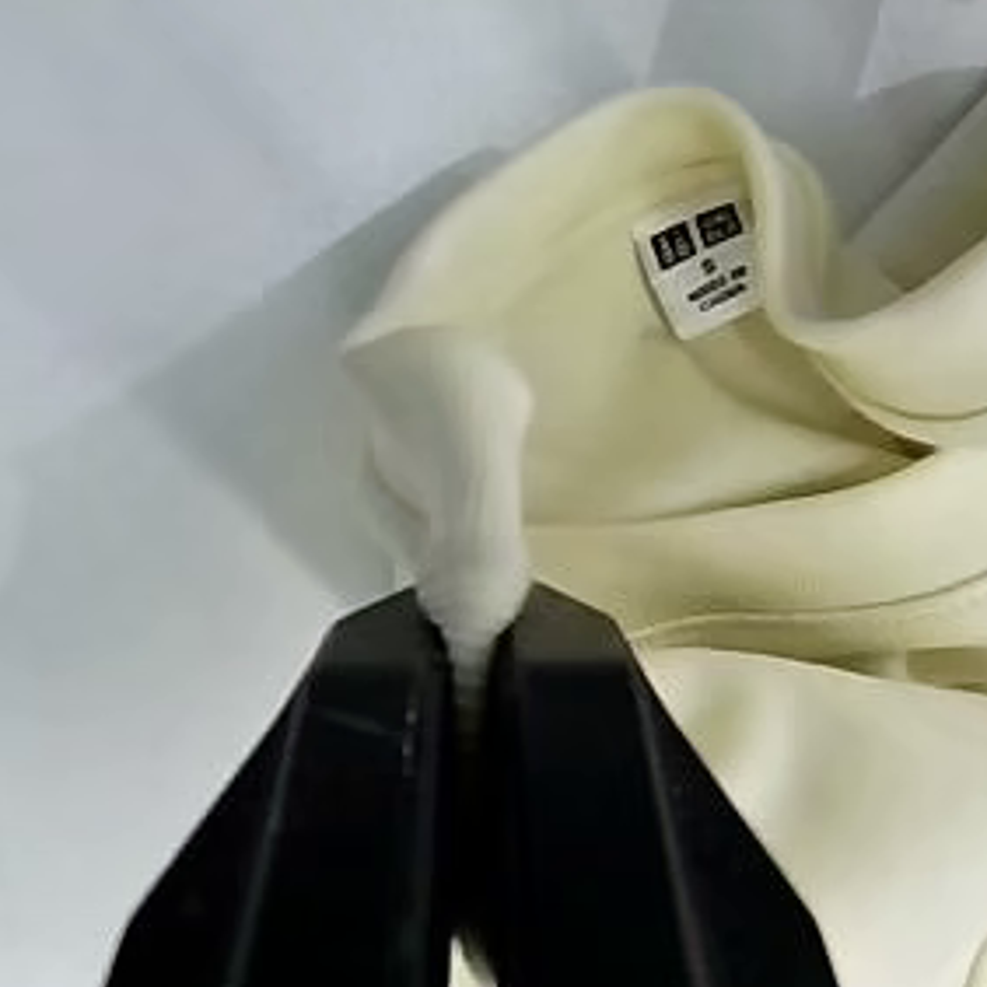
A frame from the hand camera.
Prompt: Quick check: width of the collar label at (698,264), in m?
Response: 0.014 metres

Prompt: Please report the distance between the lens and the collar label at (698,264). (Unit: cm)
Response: 13.4 centimetres

